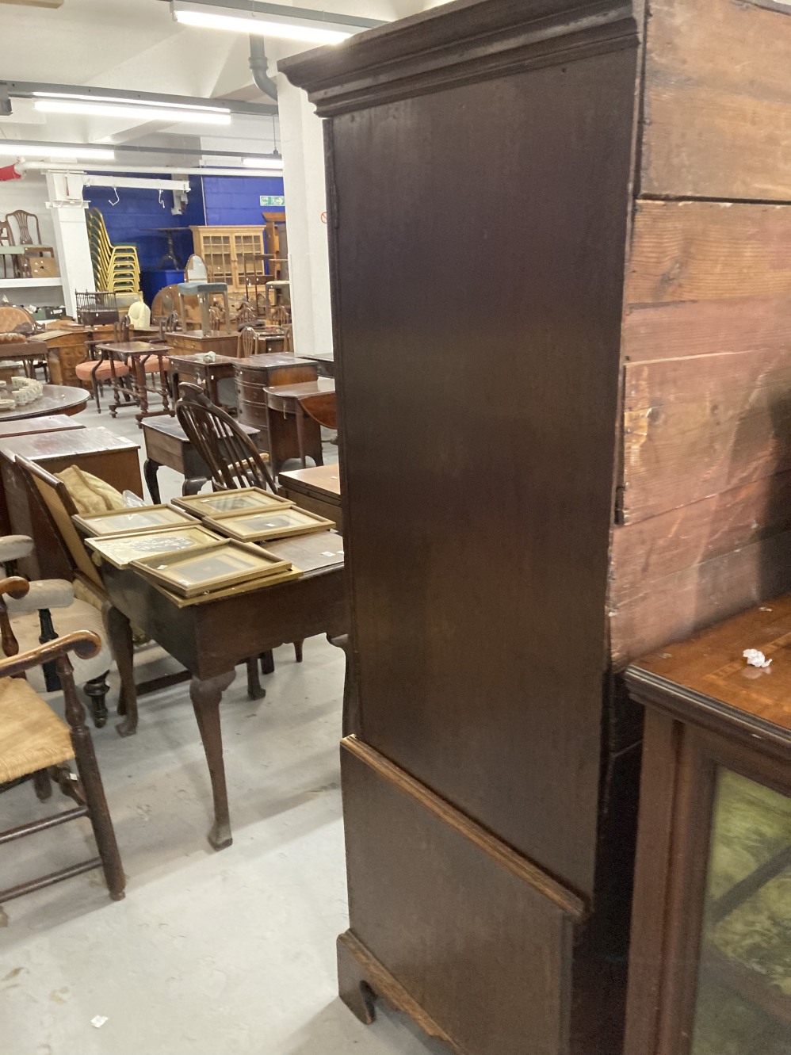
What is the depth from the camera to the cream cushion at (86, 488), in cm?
259.2
